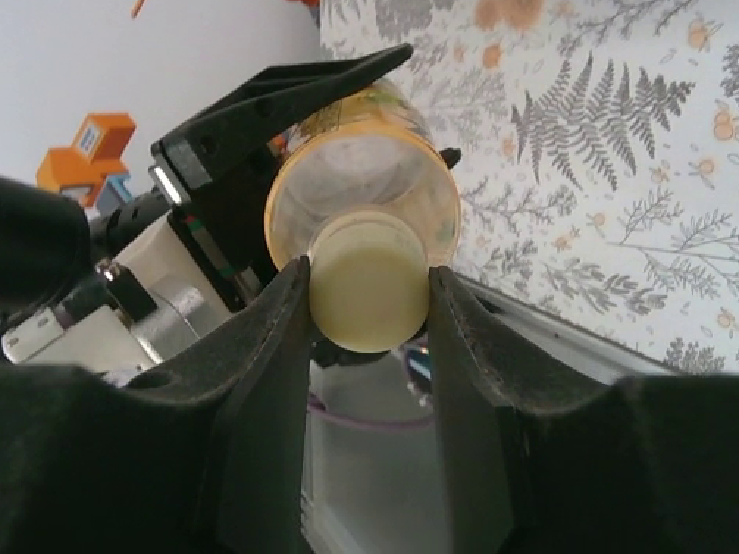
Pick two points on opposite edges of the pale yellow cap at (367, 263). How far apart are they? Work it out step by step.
Physical size ≈ 3.6 cm
Edge pixels: (365, 209), (372, 352)
Size in pixels = √((372 - 365)² + (352 - 209)²) = 143 px
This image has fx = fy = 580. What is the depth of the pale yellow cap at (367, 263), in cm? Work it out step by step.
Distance = focal length × physical size / size in pixels = 580 × 3.6 / 143 = 14.6 cm
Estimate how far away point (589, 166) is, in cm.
43.3
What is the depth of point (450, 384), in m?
0.11
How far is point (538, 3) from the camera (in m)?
0.46
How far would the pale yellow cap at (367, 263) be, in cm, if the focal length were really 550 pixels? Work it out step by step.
Distance = focal length × physical size / size in pixels = 550 × 3.6 / 143 = 13.8 cm
